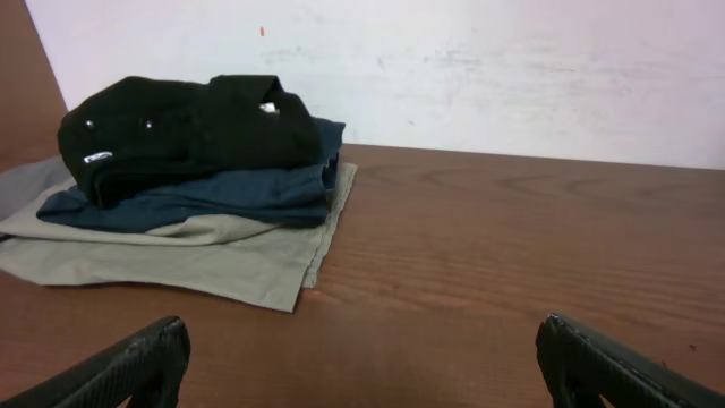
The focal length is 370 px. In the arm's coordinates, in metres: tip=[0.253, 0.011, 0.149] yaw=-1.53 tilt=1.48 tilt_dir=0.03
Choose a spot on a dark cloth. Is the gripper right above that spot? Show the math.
Dark cloth: pixel (154, 134)
Spot straight below the gripper: below the image
Offset right in the image: about -0.194 m
Offset up in the image: about 0.265 m
Image right, in the arm's axes = (cos(yaw), sin(yaw)) = (cos(-1.53), sin(-1.53)) = (0.041, -0.999)
Image up, in the arm's axes = (-sin(yaw), cos(yaw)) = (0.999, 0.041)
Move = offset right * image right + offset up * image up = -0.194 * (0.041, -0.999) + 0.265 * (0.999, 0.041) = (0.257, 0.205) m
Target = tip + move = (0.253, 0.011) + (0.257, 0.205) = (0.510, 0.216) m
Length of the move = sqrt(0.257^2 + 0.205^2) = 0.329 m
Lined up (within 0.02 m)? 0.329 >= 0.02, so no
